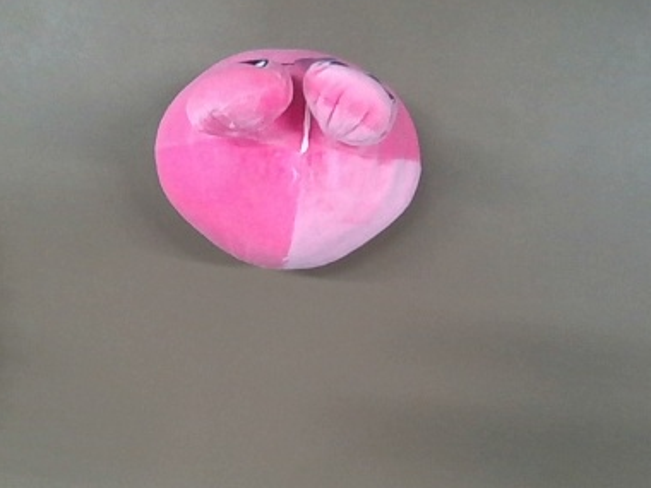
> I'm checking: the spot at (240, 333) further than 10 inches from the camera? Answer yes or no.
yes
> Guess how far the spot at (247, 62) is from the lens. A rough figure will do.
14 inches
> Depth to the spot at (346, 281), please. A rough figure will do.
22 inches
> From the camera, how far is the spot at (645, 440)? A rough figure will do.
23 inches
> Depth of the spot at (77, 326) from the viewer? A rough figure will do.
22 inches
> Tell me how far into the scene the spot at (646, 394) sits, measured from the camera. A rough figure will do.
23 inches
> What depth would a depth sensor at the camera report for the spot at (48, 463)? A rough figure will do.
23 inches
